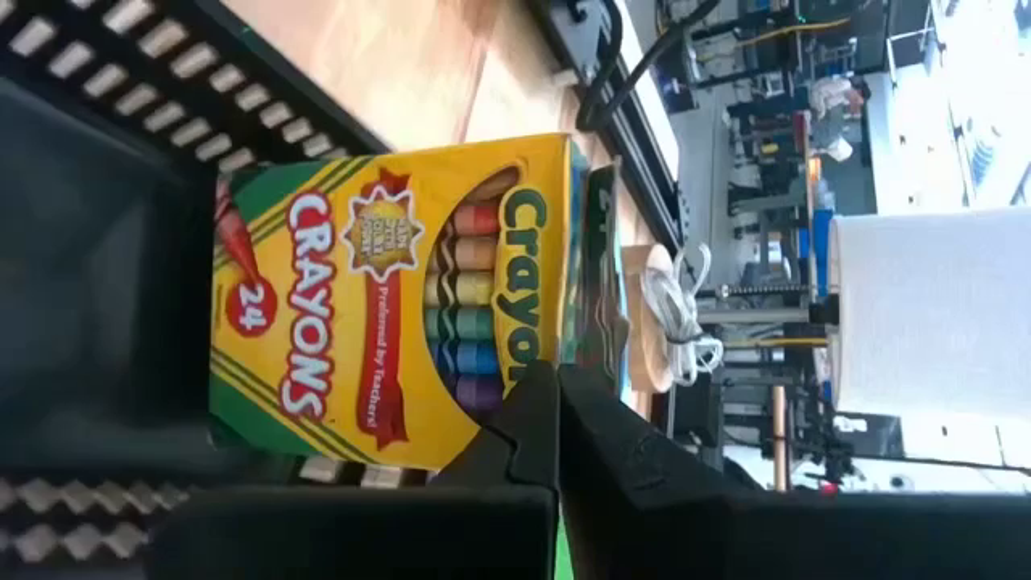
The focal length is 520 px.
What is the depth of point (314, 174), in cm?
14.0
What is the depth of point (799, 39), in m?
3.75
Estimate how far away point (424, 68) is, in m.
0.25
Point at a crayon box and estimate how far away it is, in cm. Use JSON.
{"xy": [405, 298], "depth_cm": 12.8}
